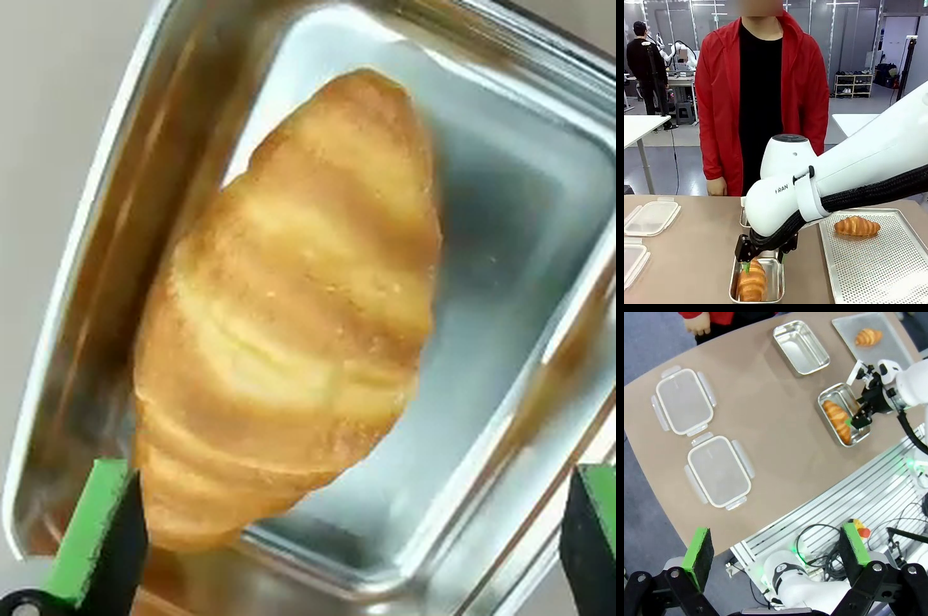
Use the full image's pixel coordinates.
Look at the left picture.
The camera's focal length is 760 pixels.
- How broad is the croissant @ (289,308) (mm)? Just the number.
= 68
- I want to know how far the croissant @ (289,308) is from the camera. Report lengths in mm. Just the number.
= 164
